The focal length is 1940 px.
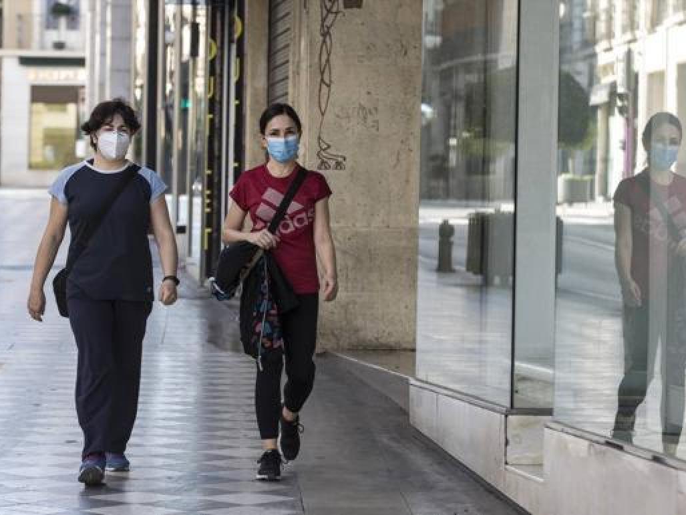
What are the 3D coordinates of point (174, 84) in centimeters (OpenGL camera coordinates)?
(-255, 261, -2935)

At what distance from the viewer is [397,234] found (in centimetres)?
1494

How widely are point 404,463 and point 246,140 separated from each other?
35.9 ft

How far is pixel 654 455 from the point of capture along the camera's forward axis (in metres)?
6.76

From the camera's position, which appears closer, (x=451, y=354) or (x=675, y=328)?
(x=675, y=328)

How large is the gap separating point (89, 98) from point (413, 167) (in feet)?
164

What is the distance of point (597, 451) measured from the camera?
736 centimetres

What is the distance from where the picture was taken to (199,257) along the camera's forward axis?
24.4 m

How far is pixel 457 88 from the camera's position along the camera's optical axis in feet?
34.8

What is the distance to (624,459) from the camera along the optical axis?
7034 millimetres

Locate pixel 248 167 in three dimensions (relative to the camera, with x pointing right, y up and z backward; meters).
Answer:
(-0.99, 0.94, -20.33)

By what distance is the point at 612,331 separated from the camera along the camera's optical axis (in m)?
7.44

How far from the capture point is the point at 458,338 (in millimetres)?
10173

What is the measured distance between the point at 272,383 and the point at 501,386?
1105 millimetres

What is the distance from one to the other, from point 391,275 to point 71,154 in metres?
62.3

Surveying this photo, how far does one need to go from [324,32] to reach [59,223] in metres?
6.17

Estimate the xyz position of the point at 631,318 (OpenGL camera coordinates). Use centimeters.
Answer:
(108, -23, -725)

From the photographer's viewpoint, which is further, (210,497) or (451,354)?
(451,354)

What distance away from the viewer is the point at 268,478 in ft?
29.2

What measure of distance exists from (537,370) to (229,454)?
171cm

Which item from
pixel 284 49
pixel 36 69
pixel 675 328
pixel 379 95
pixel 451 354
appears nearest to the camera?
pixel 675 328

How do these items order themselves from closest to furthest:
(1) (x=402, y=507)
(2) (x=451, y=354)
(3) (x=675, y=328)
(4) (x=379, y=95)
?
(3) (x=675, y=328), (1) (x=402, y=507), (2) (x=451, y=354), (4) (x=379, y=95)
